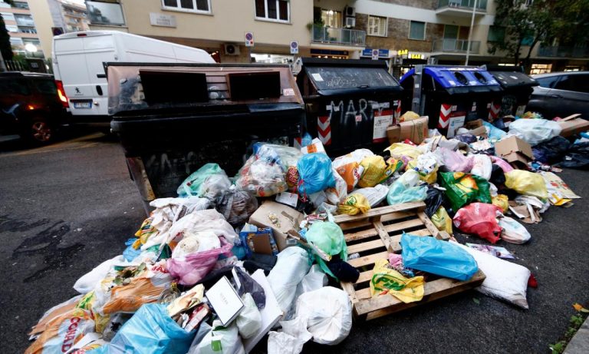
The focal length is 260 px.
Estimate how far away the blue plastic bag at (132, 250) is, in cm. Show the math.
Opposite edges: (131, 237), (131, 261)
True span: about 20.0 cm
Span in pixels = 261 - 237 = 24 px
Depth = focal length * true span / span in pixels = 260 * 20.0 / 24 = 216.7 cm
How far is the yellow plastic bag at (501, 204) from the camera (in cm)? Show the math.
Opposite edges: (502, 194), (502, 212)
True span: about 20.7 cm
Span in pixels = 212 - 194 = 18 px
Depth = focal length * true span / span in pixels = 260 * 20.7 / 18 = 299.0 cm
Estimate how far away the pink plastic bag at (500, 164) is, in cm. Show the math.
Opposite edges: (491, 155), (510, 171)
True span: about 32.8 cm
Span in pixels = sqrt((510 - 491)^2 + (171 - 155)^2) = 25 px
Depth = focal length * true span / span in pixels = 260 * 32.8 / 25 = 341.1 cm
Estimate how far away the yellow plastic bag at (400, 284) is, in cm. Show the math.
Opposite edges: (371, 276), (424, 287)
True span: about 36.3 cm
Span in pixels = sqrt((424 - 371)^2 + (287 - 276)^2) = 54 px
Depth = focal length * true span / span in pixels = 260 * 36.3 / 54 = 174.8 cm
